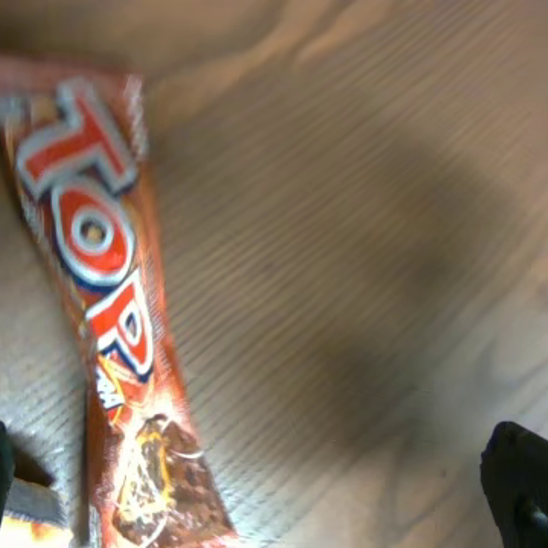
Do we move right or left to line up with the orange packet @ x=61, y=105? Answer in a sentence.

From the hand's current position, the orange packet @ x=61, y=105 is to the left.

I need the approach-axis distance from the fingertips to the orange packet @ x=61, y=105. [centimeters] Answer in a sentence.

The along-axis distance from the fingertips to the orange packet @ x=61, y=105 works out to 8 centimetres.

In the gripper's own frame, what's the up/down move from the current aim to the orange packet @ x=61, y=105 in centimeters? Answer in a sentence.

On the wrist cam picture, the orange packet @ x=61, y=105 is away from where the fingers aim, vertically, by 5 centimetres up.

